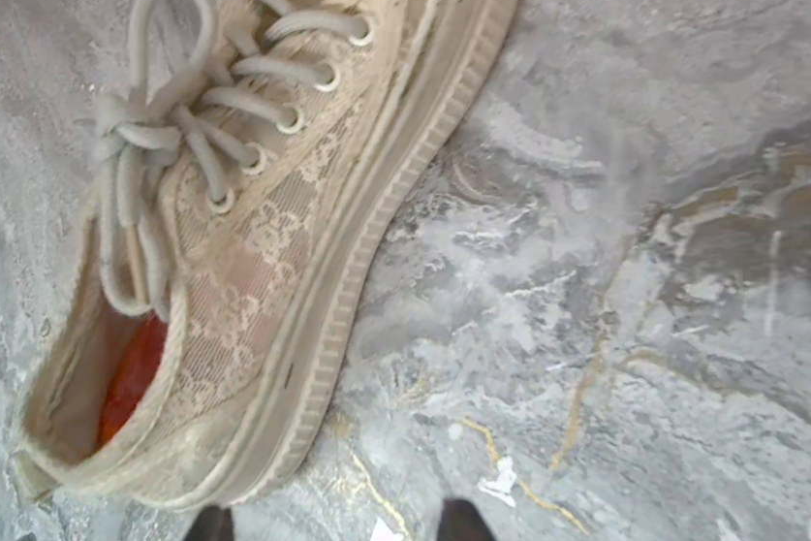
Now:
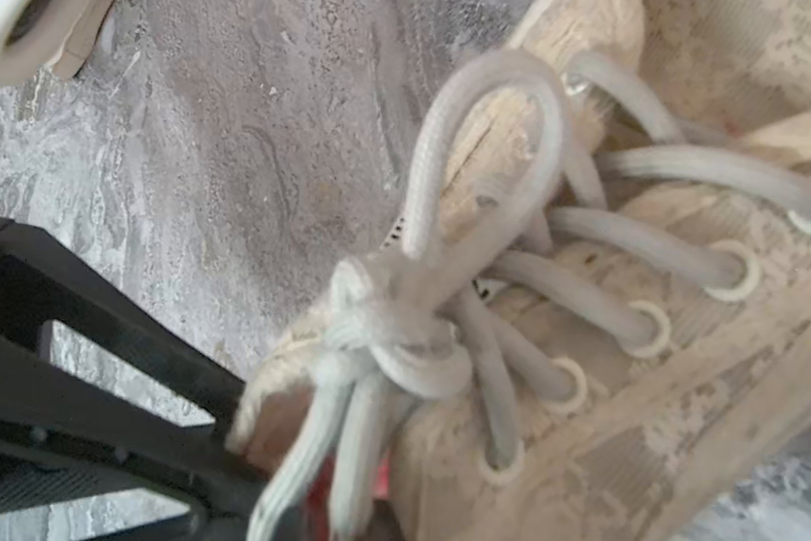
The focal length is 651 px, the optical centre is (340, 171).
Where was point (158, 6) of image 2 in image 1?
out of view
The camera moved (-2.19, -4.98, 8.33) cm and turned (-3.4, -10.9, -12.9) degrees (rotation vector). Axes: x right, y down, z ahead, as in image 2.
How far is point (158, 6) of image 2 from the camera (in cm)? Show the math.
Match in image 1: out of view, so can't triangulate
Depth: about 33.7 cm
